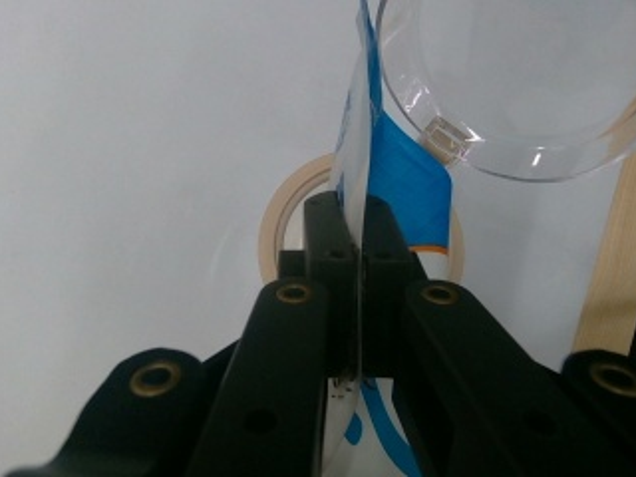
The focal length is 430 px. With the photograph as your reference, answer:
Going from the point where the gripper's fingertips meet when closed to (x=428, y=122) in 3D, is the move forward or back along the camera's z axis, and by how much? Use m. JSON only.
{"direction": "forward", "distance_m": 0.044}

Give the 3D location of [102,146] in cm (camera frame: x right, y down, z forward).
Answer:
(-13.5, -5.8, 26.7)

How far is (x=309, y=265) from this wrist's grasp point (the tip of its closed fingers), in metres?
0.024

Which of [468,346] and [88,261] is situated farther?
[88,261]

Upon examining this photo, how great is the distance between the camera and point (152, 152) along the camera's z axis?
10.53 inches

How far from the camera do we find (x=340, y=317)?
0.296 feet

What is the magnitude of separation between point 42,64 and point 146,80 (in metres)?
0.069

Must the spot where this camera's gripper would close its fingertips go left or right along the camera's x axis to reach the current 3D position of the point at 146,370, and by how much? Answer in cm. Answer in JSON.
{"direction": "left", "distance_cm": 3.4}

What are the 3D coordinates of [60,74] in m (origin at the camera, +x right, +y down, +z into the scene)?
(-0.166, -0.106, 0.274)

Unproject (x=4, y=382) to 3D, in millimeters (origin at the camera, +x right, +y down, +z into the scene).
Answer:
(-182, 84, 246)

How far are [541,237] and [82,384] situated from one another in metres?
0.286

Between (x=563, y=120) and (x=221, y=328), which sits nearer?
(x=221, y=328)

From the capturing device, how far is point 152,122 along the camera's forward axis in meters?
0.270

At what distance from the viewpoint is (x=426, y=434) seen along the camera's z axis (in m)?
0.073

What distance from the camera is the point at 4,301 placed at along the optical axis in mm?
253

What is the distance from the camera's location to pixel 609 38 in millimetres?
284

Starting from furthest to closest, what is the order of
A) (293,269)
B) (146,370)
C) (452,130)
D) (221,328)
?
1. (221,328)
2. (452,130)
3. (293,269)
4. (146,370)

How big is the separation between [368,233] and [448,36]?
236 millimetres

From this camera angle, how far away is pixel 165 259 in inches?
10.16

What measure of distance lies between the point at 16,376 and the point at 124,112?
170 millimetres

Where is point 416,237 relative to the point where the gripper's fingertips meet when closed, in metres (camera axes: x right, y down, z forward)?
(0.022, -0.002, 0.025)

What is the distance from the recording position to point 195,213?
0.860ft

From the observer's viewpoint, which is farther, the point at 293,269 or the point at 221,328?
the point at 221,328

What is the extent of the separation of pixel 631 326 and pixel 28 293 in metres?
0.365

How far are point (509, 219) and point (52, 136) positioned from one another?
0.950ft

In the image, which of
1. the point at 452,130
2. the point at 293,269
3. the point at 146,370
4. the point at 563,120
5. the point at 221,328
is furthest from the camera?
the point at 563,120

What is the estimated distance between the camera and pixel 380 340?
0.295 ft
